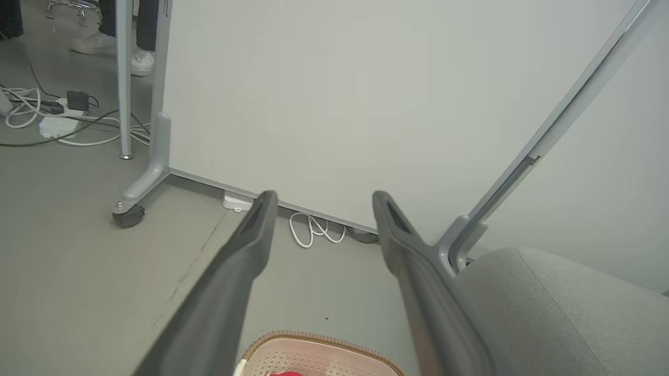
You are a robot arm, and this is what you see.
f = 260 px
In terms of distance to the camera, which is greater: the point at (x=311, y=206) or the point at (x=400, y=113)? the point at (x=311, y=206)
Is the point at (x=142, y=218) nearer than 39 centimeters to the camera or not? no
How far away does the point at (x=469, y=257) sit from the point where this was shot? around 95.5 centimeters
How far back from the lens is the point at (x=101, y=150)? around 81.4 centimeters
